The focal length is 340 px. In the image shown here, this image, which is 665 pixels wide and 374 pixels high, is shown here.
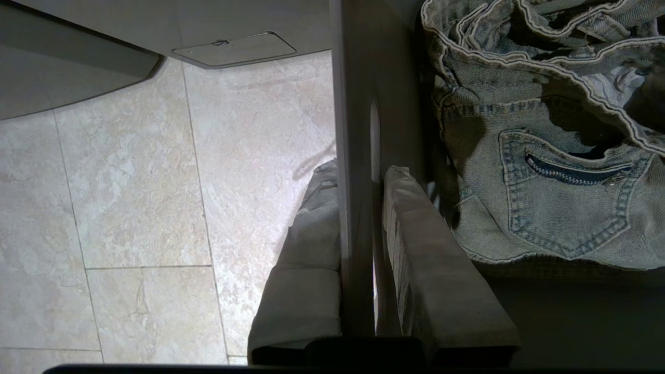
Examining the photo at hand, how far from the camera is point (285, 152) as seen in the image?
25.27 inches

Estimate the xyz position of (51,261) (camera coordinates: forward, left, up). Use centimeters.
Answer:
(82.8, 68.4, -17.3)

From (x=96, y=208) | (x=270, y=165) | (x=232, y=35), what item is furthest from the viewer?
(x=96, y=208)

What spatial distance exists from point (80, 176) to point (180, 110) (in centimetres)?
31.1

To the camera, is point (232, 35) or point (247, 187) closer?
point (232, 35)

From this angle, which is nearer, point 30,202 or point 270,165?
point 270,165

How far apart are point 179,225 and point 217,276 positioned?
13.7 centimetres

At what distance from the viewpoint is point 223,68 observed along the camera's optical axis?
65.2 cm

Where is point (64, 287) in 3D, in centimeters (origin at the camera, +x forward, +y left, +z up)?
(82.9, 65.3, -23.8)

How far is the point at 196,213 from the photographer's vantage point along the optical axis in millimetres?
707

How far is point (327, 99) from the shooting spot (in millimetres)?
610

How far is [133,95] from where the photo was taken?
2.332ft

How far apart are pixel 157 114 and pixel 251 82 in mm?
223

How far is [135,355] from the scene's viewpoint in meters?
0.80

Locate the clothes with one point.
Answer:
(545, 197)

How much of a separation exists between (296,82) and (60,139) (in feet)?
1.92

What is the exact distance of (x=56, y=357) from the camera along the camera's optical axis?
2.848 ft

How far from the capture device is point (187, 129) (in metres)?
0.69
